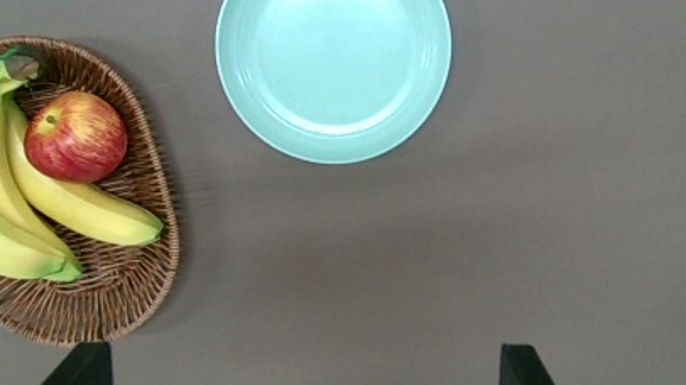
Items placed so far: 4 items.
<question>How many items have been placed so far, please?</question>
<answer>Four items have been placed so far.</answer>
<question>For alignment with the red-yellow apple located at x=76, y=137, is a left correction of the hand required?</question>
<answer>Yes</answer>
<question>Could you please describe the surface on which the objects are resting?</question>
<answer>The objects are resting on a plain, smooth grey surface.</answer>
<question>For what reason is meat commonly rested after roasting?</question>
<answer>Resting allows the juices to redistribute, so the meat stays moist when it is carved.</answer>
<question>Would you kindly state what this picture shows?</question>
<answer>The picture shows a woven basket holding bananas and a red-yellow apple beside a pale turquoise plate on a grey surface, with two dark gripper tips at the lower edge.</answer>
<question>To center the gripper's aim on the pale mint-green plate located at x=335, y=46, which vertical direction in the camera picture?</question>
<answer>up</answer>
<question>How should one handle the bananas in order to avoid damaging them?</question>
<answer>Grip gently to avoid bruising.</answer>
